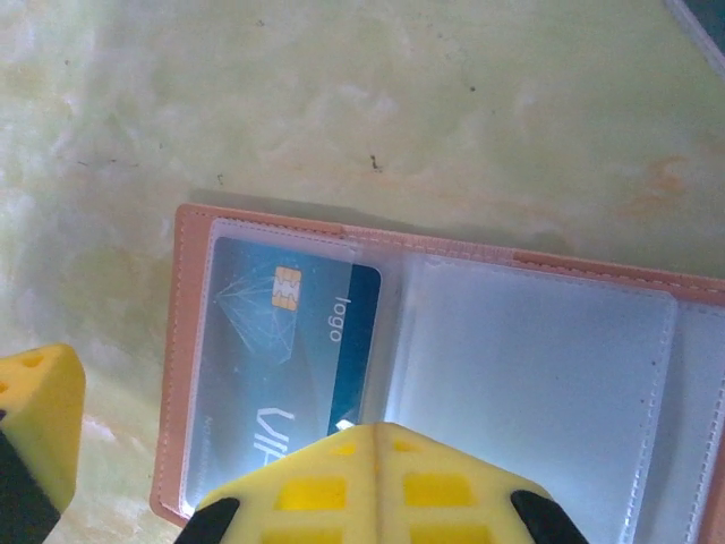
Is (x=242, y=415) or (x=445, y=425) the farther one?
(x=242, y=415)

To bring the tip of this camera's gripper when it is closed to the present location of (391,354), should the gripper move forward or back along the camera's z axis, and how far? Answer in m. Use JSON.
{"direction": "forward", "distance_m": 0.018}

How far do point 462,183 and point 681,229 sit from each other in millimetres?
48

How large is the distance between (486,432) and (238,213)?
0.308ft

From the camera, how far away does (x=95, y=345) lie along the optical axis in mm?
165

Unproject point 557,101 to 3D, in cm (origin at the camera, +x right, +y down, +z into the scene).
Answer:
(4.4, -3.9, 10.0)

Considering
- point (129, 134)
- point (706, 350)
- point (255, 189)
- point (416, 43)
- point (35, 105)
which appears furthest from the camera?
point (35, 105)

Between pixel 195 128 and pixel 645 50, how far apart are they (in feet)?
0.412

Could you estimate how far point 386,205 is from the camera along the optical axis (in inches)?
4.62

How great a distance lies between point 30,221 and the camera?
180 millimetres

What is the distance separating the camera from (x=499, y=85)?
0.105 metres

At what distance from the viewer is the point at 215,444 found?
5.21 inches

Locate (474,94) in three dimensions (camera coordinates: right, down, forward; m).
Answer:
(0.027, -0.044, 0.108)

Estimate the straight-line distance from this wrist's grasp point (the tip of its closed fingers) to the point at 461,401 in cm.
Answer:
2.5

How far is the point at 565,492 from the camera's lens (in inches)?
3.81

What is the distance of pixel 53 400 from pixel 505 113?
0.128 m

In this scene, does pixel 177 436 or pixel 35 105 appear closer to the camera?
pixel 177 436

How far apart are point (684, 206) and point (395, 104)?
0.070m

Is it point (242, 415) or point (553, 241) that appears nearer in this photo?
point (553, 241)

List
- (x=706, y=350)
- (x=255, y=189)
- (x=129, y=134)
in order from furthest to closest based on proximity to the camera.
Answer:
(x=129, y=134), (x=255, y=189), (x=706, y=350)

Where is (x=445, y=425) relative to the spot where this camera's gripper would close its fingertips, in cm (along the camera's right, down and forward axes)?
(1.8, 0.1, 1.4)

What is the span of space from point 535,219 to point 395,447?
0.198ft

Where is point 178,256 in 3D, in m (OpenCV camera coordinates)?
(-0.063, -0.005, 0.147)

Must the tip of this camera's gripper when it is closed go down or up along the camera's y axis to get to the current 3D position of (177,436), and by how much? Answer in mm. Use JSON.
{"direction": "down", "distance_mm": 19}

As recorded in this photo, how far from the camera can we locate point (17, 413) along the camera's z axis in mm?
92

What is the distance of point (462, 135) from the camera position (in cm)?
10.9

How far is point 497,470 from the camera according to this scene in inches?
2.75
